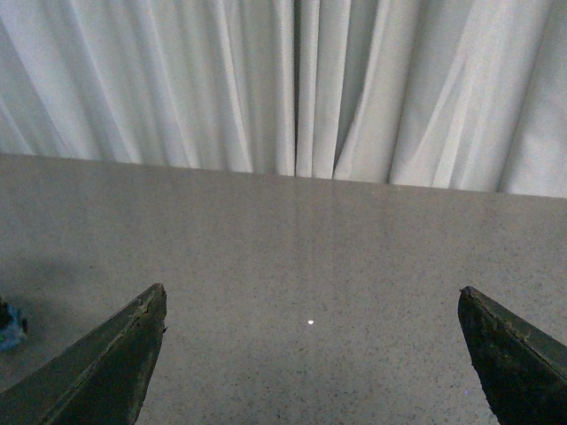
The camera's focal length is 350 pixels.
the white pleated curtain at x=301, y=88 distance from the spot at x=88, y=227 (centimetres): 41
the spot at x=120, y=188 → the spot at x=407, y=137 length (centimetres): 53
